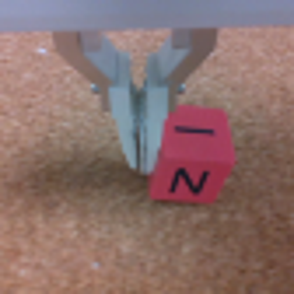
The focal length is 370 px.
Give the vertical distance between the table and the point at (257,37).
0.000 m
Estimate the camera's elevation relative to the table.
0.166 m
